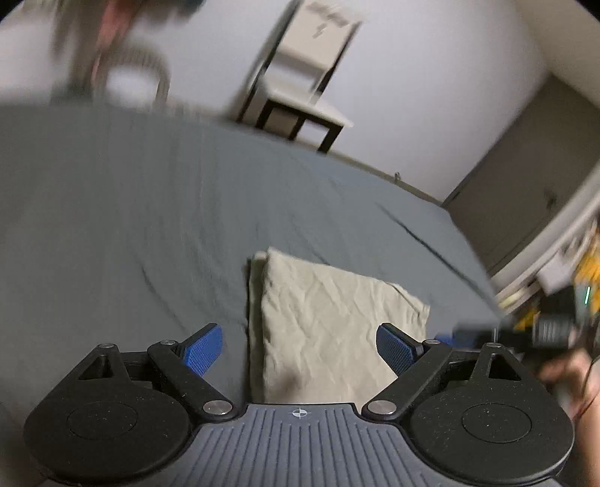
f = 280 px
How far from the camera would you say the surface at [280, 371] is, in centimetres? 21
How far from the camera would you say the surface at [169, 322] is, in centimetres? 21
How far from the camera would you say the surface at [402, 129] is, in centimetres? 176
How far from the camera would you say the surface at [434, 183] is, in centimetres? 226
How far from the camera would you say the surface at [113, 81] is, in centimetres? 78
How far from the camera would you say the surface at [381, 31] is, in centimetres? 118
